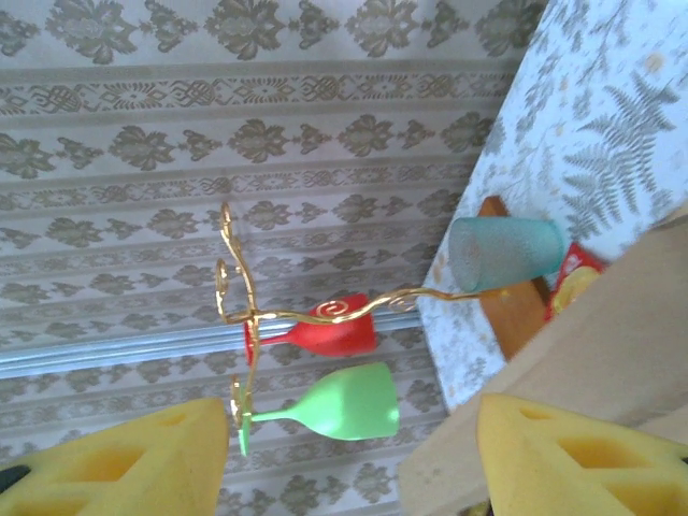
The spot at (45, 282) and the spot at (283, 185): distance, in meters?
0.430 meters
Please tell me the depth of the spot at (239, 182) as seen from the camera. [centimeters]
56.2 centimeters
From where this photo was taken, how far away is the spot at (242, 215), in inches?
24.4 inches
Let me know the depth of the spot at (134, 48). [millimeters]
396 millimeters
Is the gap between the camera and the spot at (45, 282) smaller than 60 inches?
yes
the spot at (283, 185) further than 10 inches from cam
yes
